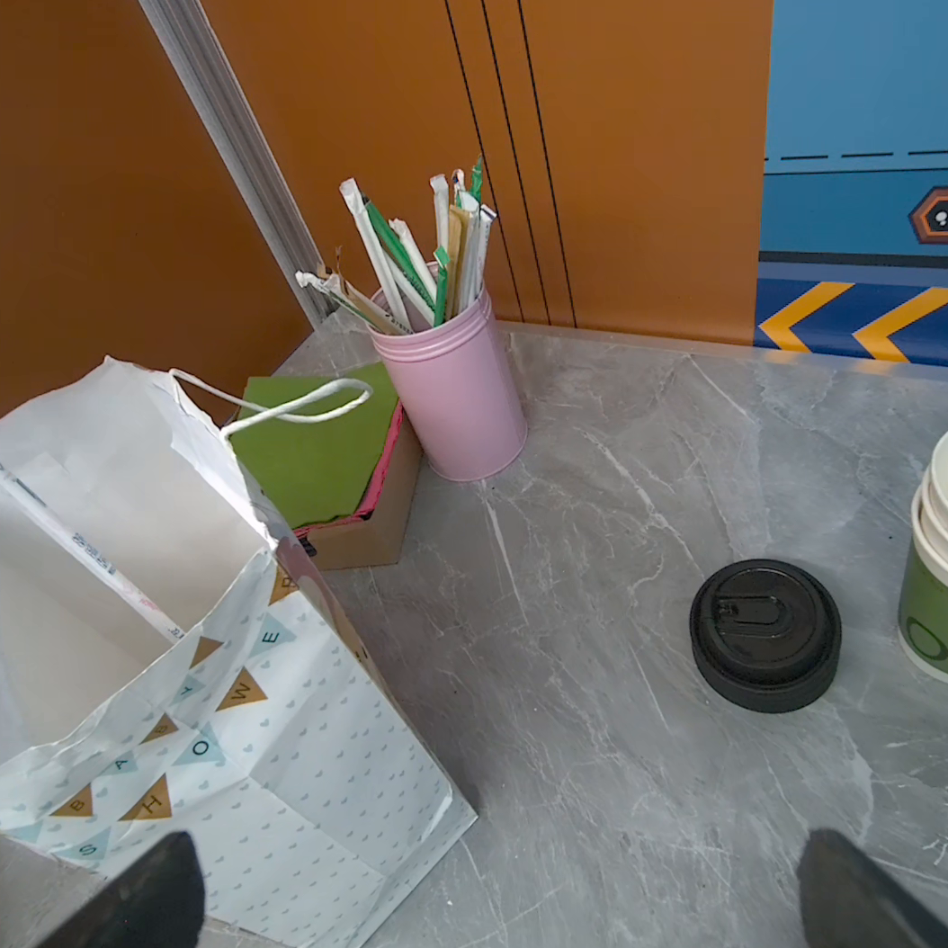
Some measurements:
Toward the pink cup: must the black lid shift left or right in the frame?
left

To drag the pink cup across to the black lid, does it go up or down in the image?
down

